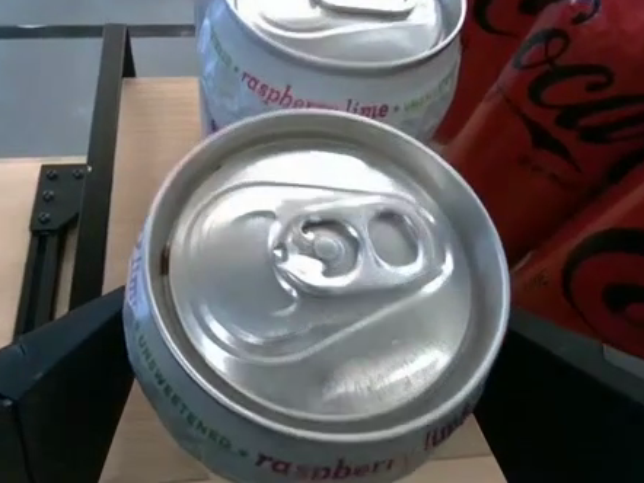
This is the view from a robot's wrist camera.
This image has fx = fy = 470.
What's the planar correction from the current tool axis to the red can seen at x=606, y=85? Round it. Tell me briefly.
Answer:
Shift 8 centimeters right and 5 centimeters up.
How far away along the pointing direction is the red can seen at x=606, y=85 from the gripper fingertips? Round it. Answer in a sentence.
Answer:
Depth-wise, along the approach, the red can seen at x=606, y=85 lies in front of the fingers by 3 centimeters.
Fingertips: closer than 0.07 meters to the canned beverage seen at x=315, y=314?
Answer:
Yes.
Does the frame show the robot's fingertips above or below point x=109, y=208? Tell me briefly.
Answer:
The robot's fingertips appear below point x=109, y=208 in the frame.
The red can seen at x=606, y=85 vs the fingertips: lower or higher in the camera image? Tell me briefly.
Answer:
In the camera image, the red can seen at x=606, y=85 appears higher than the fingertips.
